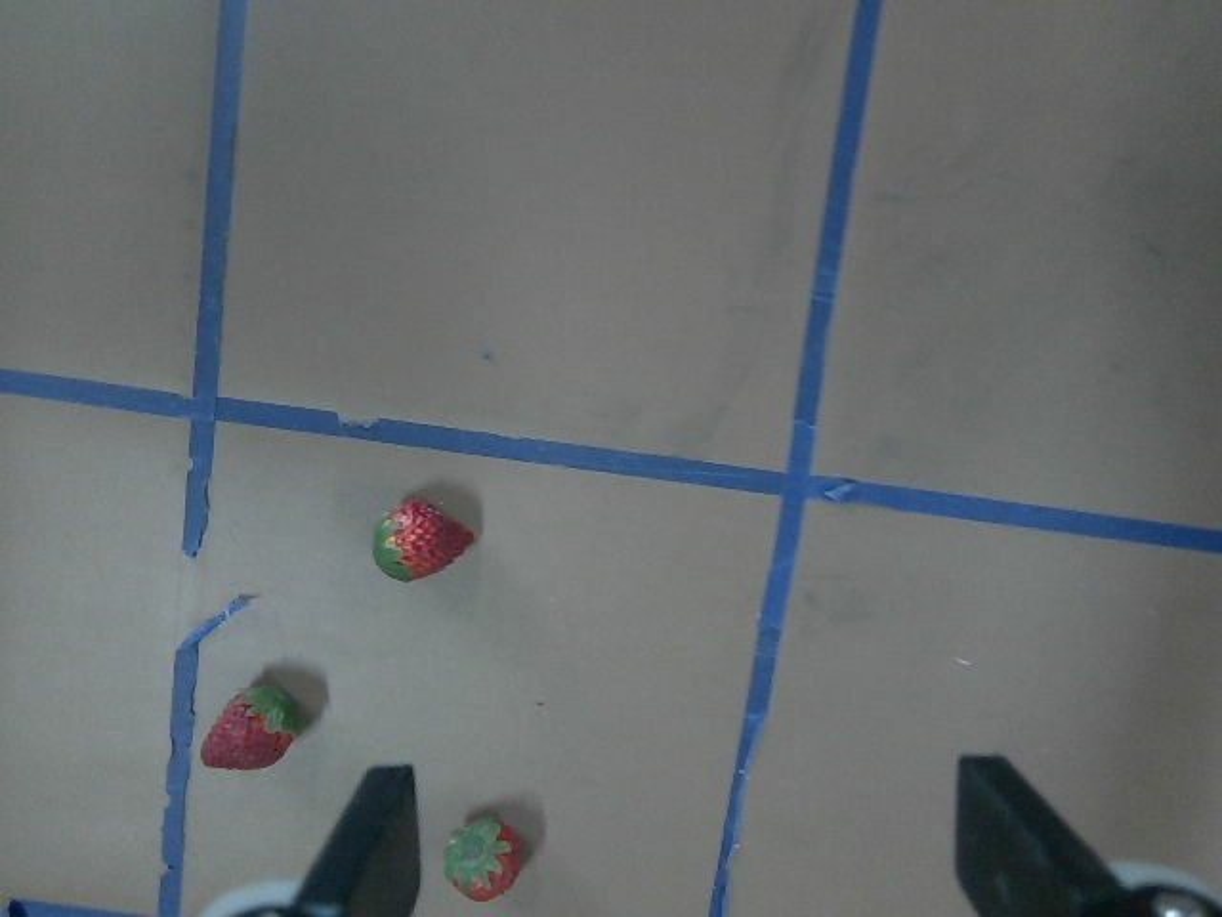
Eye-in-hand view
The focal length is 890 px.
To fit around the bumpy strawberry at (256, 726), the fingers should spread 30 millimetres.
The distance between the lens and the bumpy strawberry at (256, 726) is 353 millimetres.
